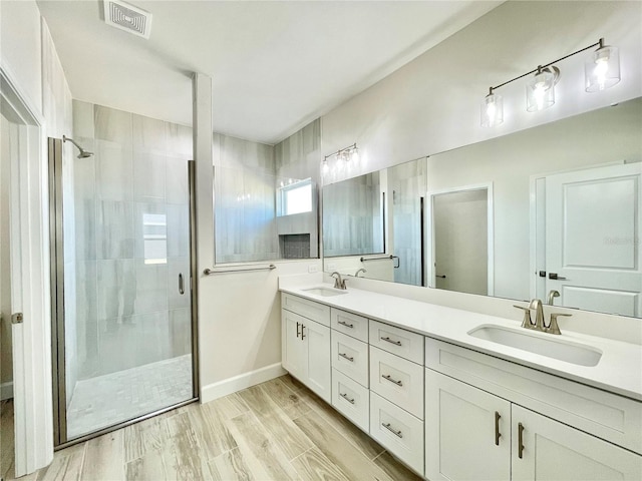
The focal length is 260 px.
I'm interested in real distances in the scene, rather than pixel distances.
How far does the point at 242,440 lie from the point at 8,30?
2422 millimetres

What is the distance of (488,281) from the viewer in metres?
1.62

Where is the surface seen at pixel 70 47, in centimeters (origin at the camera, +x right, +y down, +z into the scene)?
(-175, -135, 184)

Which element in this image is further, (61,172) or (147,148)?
(147,148)

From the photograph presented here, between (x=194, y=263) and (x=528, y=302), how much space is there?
7.51 ft

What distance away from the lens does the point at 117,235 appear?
7.72ft

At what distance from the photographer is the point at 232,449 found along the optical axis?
1.63 m

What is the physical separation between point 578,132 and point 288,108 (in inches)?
92.8

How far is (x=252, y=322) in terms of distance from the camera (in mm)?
2387

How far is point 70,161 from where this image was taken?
2127 mm

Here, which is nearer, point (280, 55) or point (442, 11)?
point (442, 11)

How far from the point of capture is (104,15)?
5.19 feet

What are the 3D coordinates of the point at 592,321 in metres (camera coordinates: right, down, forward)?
(1.28, 0.38, 1.25)

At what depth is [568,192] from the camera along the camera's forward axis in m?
1.32

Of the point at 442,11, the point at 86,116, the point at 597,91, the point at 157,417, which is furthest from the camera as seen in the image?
the point at 86,116

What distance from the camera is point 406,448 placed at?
54.4 inches

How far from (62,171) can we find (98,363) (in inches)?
65.5

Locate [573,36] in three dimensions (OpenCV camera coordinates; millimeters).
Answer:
(1256, -1017, 1315)

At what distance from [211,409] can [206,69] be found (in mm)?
2694

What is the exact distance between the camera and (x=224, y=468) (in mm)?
1498

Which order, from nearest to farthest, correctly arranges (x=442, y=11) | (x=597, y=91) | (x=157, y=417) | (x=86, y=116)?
(x=597, y=91), (x=442, y=11), (x=157, y=417), (x=86, y=116)

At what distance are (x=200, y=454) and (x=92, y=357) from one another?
1.45 metres

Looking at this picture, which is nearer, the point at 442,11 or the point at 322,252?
the point at 442,11
